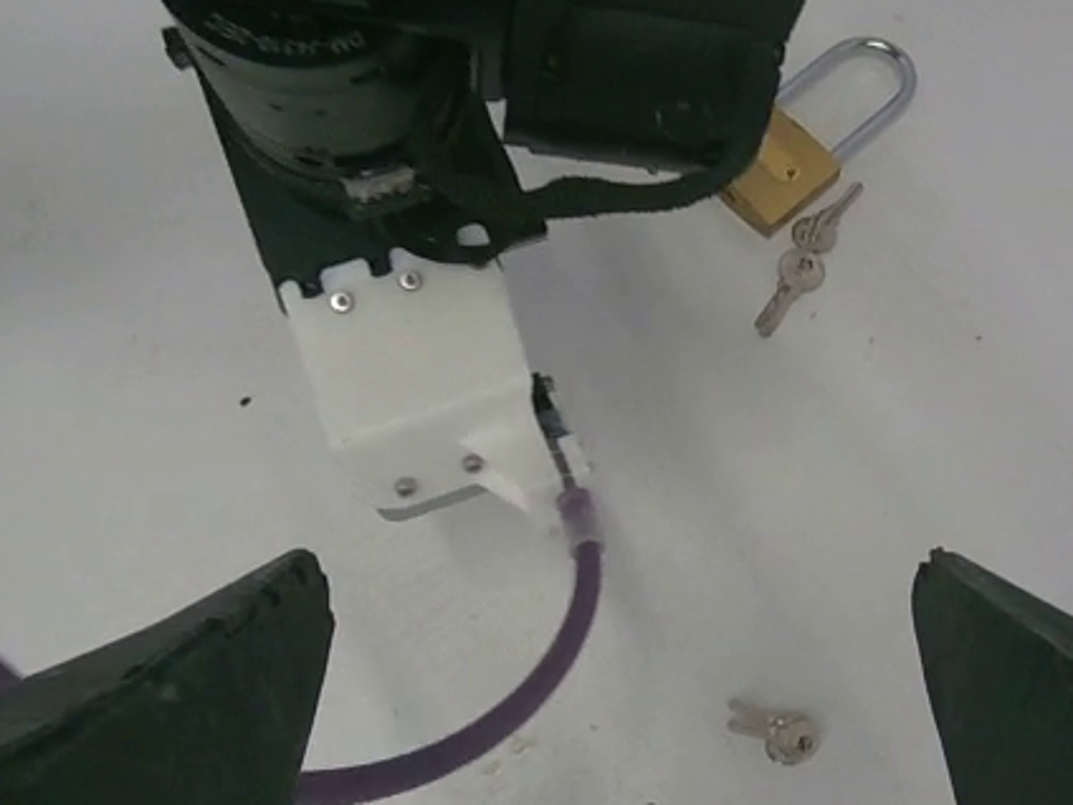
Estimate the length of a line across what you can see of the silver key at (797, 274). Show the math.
True size ≈ 3.4 cm
Opposite edges: (763, 309), (817, 256)
Size in the image = √((817 - 763)² + (309 - 256)²) = 76 px
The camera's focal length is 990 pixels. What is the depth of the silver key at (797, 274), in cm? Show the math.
Distance = focal length · true size / size in the image = 990 · 3.4 / 76 = 44.3 cm
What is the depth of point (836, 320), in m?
0.421
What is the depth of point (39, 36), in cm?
48.7
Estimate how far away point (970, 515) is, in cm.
39.1
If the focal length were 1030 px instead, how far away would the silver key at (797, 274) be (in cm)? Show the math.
Distance = focal length · true size / size in the image = 1030 · 3.4 / 76 = 46.1 cm
